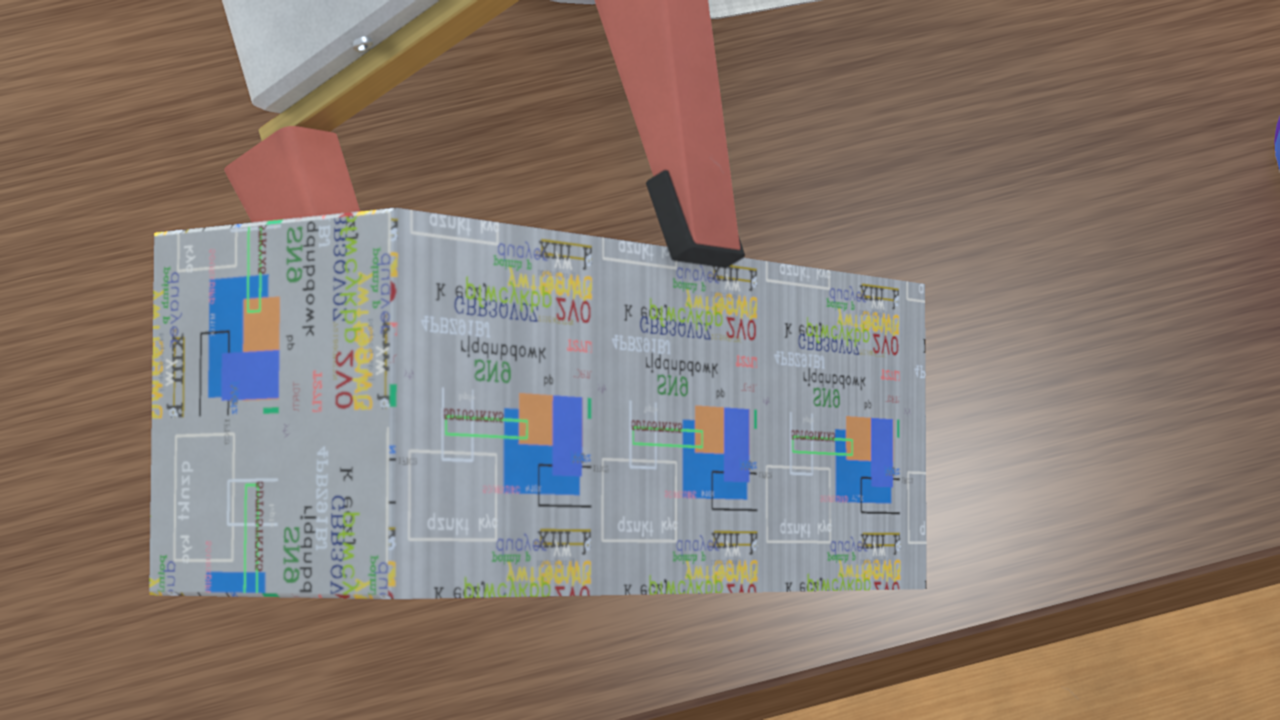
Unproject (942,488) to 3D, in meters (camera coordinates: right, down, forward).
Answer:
(0.100, 0.042, 0.909)

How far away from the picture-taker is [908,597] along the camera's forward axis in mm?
889

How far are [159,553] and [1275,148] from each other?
1.723 feet

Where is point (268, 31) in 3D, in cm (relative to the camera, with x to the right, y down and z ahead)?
(-9.1, -8.0, 67.5)

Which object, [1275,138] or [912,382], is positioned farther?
[1275,138]

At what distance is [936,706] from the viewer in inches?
65.74

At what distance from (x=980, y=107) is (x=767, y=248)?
3.83 inches

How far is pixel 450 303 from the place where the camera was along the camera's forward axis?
1.788 ft

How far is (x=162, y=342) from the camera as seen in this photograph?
57.2 cm

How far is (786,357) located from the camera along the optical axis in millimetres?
636

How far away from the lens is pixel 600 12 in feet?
2.025

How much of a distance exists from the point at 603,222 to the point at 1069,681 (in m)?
0.802

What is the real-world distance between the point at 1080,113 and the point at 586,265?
44.3 cm

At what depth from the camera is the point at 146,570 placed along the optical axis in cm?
89.8

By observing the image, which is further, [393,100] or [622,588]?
[393,100]

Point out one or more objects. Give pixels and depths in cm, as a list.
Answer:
- box (524, 416): 56.1 cm

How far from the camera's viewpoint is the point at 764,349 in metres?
0.629

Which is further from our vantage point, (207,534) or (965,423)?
(965,423)
